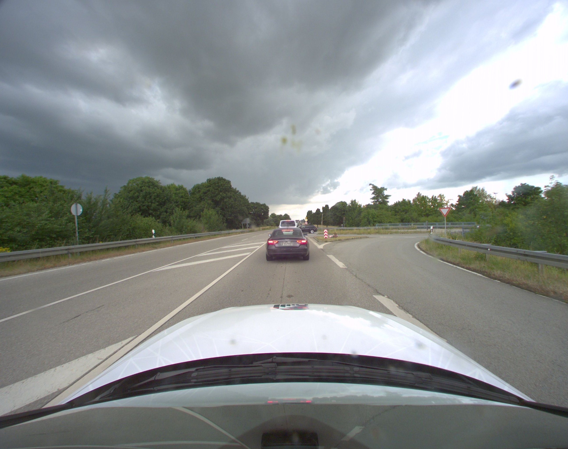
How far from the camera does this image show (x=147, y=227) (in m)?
16.9

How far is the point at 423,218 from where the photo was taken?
48.7 meters

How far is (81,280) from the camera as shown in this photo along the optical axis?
6.26 metres

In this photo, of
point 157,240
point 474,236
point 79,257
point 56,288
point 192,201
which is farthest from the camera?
point 192,201

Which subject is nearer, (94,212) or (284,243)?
(284,243)

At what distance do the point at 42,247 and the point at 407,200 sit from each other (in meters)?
72.3

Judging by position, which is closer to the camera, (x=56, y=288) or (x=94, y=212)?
(x=56, y=288)

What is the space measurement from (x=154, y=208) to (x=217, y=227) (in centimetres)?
1236

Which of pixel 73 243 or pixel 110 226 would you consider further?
pixel 110 226

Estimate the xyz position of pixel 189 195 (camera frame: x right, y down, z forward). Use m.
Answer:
(-22.96, -6.52, 49.70)

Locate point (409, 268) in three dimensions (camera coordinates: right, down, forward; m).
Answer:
(4.00, 1.47, 7.02)

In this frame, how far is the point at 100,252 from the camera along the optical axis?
11.2 meters

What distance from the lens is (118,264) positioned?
8.86 meters

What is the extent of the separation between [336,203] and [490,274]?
222 ft

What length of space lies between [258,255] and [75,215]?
9198 millimetres

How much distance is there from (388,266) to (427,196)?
2285 inches

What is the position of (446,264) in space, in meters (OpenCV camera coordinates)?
(5.78, 1.48, 7.76)

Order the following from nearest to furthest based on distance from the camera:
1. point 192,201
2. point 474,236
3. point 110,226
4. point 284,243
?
1. point 284,243
2. point 110,226
3. point 474,236
4. point 192,201

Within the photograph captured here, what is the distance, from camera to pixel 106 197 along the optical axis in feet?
42.7

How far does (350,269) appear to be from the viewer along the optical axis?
282 inches

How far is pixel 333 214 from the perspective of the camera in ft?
238

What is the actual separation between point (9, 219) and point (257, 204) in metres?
70.0

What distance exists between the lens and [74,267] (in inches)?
321
